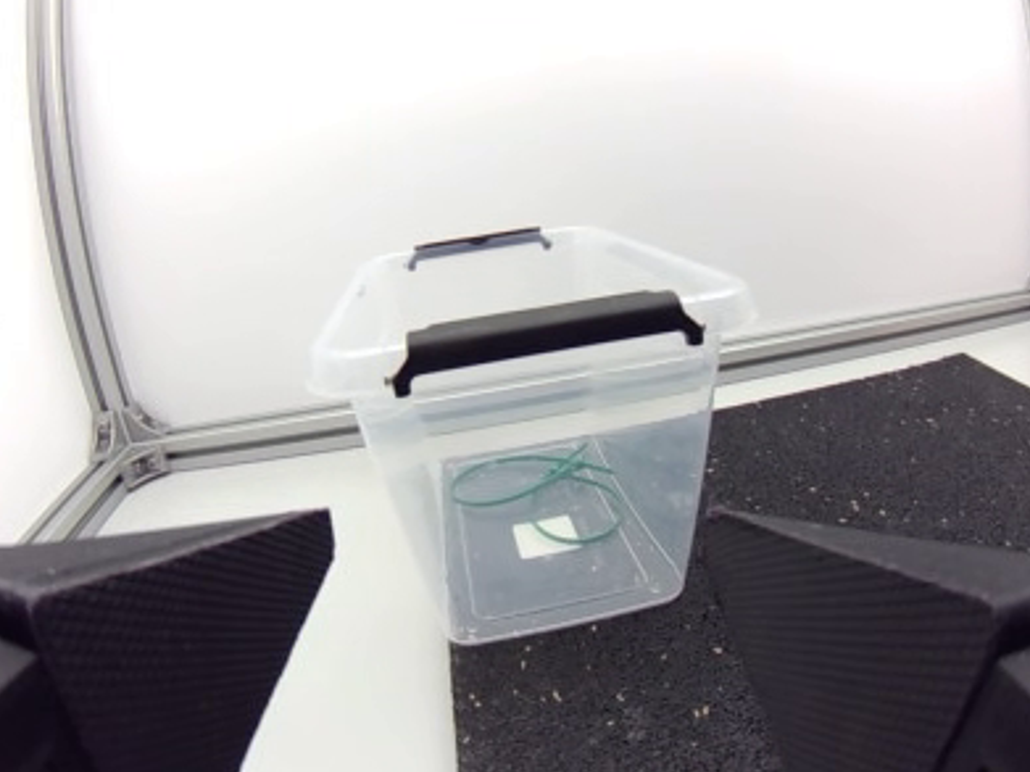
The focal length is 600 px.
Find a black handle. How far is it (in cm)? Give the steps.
Pixel: (462, 343)
Edge pixels: (403, 363), (683, 313)
Size in pixels = √((683 − 403)² + (363 − 313)²) = 284 px
True size ≈ 10.7 cm
Distance from the camera = focal length × true size / size in pixels = 600 × 10.7 / 284 = 22.6 cm
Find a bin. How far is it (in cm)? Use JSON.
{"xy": [520, 343], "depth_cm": 21.6}
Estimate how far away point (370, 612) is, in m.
0.344
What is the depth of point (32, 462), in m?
0.422
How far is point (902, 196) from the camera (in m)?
0.633
